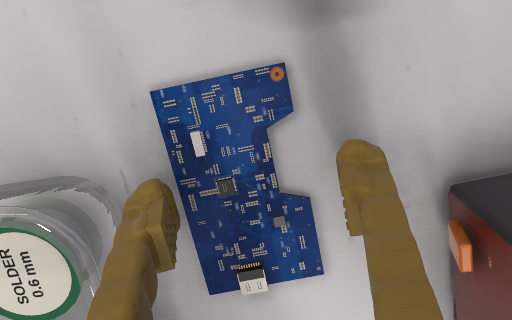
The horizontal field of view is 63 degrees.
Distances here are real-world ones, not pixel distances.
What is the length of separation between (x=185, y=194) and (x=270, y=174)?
40 mm

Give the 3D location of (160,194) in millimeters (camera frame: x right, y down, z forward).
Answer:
(-37, 13, 160)

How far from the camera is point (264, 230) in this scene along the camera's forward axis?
0.196 meters

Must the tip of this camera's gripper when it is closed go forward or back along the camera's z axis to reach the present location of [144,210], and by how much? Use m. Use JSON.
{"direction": "back", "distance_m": 0.020}

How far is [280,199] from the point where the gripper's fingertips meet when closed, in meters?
0.022

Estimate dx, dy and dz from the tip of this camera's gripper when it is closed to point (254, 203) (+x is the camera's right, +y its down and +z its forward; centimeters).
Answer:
(-0.1, 0.8, 1.8)

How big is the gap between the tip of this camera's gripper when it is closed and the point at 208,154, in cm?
2.8

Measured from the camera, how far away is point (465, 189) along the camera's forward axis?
177 millimetres

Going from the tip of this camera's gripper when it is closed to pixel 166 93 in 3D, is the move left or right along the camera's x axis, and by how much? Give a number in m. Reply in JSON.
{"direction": "left", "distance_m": 0.038}

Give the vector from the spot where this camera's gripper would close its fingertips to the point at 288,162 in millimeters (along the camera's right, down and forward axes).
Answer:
(15, -11, 15)

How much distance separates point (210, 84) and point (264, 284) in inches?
3.89

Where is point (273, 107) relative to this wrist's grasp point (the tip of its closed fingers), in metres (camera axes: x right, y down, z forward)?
(0.007, -0.034, 0.004)

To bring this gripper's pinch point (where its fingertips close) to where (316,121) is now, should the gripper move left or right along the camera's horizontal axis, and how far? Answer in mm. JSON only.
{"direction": "right", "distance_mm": 27}

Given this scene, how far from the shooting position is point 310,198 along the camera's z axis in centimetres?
19.4

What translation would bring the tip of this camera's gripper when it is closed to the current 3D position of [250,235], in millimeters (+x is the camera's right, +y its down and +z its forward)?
(-3, 24, 24)

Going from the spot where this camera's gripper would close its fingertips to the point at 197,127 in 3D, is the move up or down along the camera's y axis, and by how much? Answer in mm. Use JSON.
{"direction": "up", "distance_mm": 26}

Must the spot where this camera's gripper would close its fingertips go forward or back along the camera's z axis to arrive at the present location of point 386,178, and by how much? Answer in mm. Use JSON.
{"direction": "back", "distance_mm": 36}

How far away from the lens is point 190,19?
0.553 feet

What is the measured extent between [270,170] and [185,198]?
41mm

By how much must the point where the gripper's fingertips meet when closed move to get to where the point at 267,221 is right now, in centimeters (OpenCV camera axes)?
(0.5, 1.7, 2.1)
